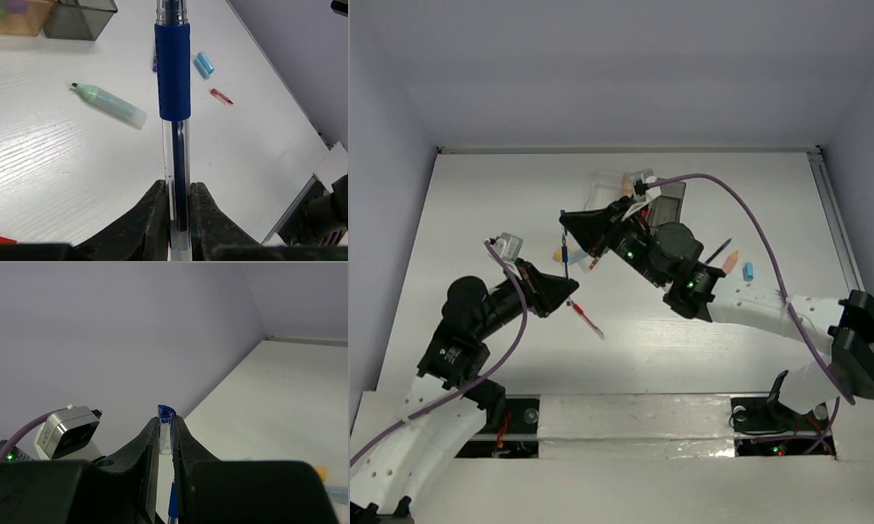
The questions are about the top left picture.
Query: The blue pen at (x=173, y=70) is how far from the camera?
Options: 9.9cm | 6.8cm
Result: 9.9cm
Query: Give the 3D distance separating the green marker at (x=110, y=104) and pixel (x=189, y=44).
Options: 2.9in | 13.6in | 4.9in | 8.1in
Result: 13.6in
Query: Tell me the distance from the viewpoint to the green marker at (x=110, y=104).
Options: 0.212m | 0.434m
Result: 0.434m
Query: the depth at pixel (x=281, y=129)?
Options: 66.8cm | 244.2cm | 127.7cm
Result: 66.8cm
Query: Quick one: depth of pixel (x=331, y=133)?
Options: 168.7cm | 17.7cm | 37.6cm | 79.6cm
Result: 79.6cm
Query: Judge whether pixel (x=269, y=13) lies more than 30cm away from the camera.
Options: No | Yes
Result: Yes
